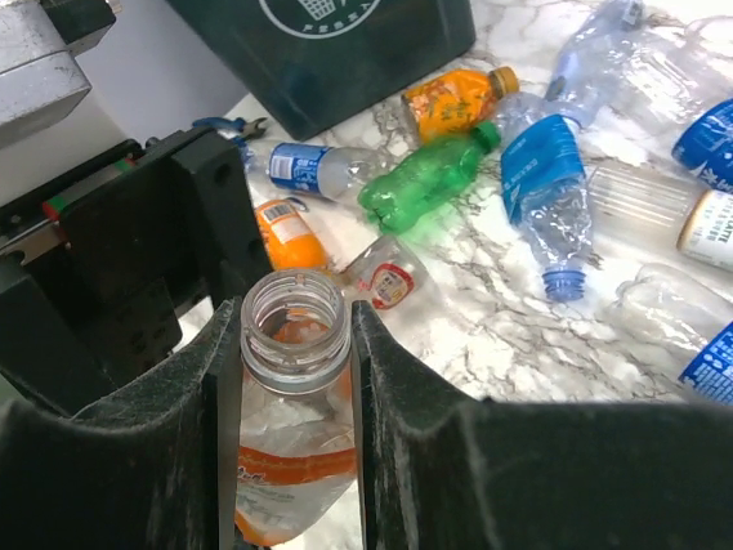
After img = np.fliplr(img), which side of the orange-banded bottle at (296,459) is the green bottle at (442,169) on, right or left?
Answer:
left
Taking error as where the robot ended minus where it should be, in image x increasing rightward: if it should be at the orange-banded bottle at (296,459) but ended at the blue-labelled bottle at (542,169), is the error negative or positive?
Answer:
positive
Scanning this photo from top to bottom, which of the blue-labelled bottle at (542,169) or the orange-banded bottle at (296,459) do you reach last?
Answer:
the orange-banded bottle
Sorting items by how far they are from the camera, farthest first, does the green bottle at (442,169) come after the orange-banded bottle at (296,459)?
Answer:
no
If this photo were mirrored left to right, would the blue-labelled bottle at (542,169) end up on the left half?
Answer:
yes
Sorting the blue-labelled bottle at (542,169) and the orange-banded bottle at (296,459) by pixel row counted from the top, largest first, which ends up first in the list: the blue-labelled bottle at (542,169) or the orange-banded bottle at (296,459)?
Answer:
the orange-banded bottle
